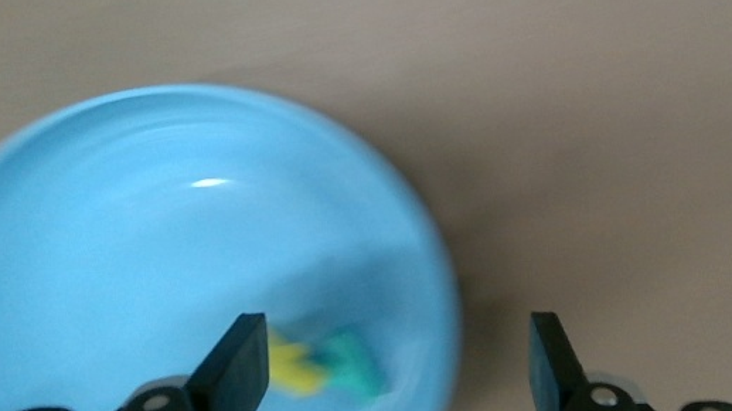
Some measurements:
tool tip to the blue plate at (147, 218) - 0.119 meters.
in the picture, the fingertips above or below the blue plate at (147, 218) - Below.
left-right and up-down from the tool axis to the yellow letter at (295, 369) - 0.045 meters left, 0.039 meters down.
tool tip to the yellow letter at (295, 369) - 0.077 meters.
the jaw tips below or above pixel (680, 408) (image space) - Above.
